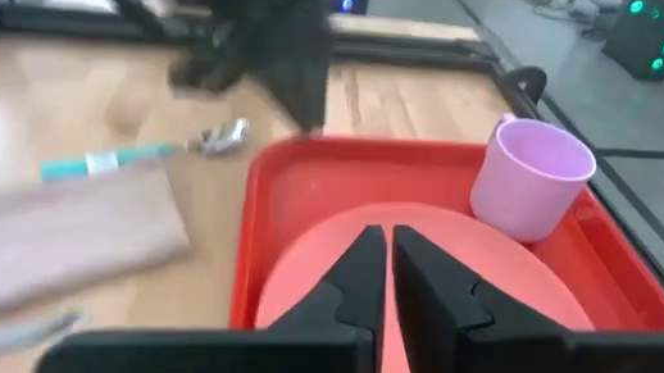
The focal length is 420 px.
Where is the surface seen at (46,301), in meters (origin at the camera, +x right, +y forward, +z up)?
(-0.203, 0.302, -0.082)

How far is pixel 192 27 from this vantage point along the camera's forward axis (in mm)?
619

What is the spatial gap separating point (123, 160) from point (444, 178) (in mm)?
325

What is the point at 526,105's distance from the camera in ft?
1.84

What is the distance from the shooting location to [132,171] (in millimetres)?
388

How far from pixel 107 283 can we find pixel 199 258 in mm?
68

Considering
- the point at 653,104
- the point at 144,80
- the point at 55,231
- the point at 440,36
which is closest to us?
the point at 55,231

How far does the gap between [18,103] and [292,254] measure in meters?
0.37

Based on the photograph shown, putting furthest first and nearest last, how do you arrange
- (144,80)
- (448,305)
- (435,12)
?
(435,12) → (144,80) → (448,305)

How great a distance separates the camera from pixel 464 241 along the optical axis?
14.78 inches

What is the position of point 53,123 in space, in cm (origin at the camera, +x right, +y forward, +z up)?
(-29.4, 44.8, 6.6)

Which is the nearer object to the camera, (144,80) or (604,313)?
(604,313)

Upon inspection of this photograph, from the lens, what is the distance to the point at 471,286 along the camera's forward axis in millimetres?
72

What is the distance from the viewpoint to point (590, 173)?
1.128 feet

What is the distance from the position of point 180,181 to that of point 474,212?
29.2 cm

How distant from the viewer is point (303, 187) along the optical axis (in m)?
0.42

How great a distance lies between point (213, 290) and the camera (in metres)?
0.32

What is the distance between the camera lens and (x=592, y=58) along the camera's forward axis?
3.12 metres

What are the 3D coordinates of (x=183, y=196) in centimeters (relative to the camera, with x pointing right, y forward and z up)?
(-13.8, 39.5, -1.0)

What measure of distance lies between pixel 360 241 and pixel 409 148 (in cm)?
38.3

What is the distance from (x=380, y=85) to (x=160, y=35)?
0.32 metres

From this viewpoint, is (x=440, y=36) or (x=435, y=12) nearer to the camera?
(x=440, y=36)

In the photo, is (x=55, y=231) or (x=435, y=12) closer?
(x=55, y=231)
